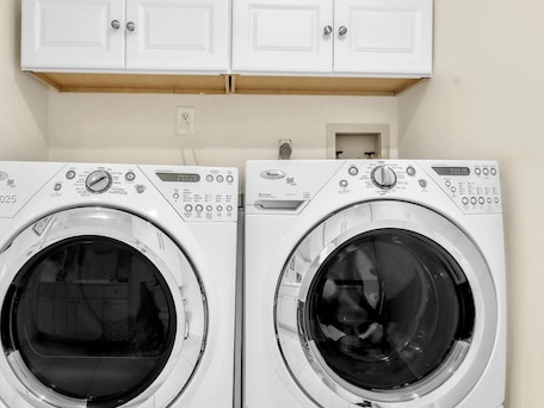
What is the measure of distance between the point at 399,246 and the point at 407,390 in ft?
1.25

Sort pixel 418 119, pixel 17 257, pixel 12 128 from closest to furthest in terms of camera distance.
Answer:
pixel 17 257 → pixel 12 128 → pixel 418 119

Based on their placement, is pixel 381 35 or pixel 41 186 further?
pixel 381 35

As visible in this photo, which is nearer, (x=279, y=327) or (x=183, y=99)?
(x=279, y=327)

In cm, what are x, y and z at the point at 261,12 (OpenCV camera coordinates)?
(-4, -69, 158)

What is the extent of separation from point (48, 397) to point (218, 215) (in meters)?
0.64

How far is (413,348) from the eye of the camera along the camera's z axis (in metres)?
1.23

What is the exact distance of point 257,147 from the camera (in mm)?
1949

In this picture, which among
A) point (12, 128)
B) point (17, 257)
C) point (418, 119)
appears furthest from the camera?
point (418, 119)

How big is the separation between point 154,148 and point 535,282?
1.46 metres

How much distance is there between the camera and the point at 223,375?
3.81 feet

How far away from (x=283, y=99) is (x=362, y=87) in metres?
0.34

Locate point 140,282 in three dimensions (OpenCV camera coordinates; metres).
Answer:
(-0.35, 0.21, 1.14)

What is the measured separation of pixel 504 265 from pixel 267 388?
719mm

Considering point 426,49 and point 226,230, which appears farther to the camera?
point 426,49

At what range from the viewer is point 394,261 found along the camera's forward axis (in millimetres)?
1218

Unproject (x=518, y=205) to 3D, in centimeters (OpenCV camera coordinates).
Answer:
(68, 0, 127)

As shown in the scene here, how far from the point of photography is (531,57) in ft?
3.98

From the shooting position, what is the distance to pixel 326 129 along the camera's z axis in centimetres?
197

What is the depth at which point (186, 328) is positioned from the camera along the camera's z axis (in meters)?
1.10

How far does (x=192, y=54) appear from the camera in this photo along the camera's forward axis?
1.56 m

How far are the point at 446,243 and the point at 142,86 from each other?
1.34 m

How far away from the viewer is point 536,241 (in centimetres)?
121
